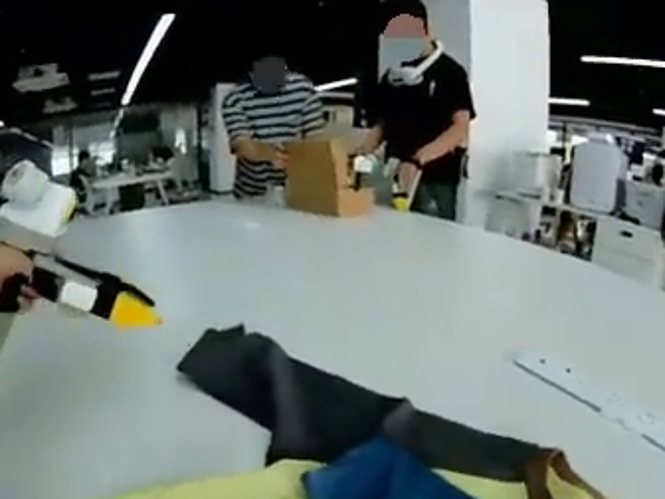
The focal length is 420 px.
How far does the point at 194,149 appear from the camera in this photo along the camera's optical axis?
227.33 inches

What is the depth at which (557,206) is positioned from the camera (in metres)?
2.149

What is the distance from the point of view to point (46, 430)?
0.943 feet

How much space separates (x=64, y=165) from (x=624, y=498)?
21.217 ft

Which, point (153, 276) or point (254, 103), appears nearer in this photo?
point (153, 276)

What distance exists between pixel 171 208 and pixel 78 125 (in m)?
4.907

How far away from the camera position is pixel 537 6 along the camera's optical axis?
264.4cm

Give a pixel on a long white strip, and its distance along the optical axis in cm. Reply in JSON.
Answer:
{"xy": [632, 418], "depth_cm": 31.6}

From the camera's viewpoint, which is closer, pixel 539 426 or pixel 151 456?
pixel 151 456

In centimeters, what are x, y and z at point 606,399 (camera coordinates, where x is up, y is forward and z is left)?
(-14.4, 35.2, -29.0)

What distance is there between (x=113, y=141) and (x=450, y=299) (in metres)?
5.962

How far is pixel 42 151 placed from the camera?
4.898 m

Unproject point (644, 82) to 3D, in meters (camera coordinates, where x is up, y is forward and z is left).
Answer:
(2.526, 4.256, -4.173)

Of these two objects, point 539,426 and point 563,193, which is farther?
point 563,193

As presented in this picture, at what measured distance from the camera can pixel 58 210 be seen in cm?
30.8

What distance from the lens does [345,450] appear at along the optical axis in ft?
0.946

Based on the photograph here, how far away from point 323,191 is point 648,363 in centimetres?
103.4

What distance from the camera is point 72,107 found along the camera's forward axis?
16.353 feet
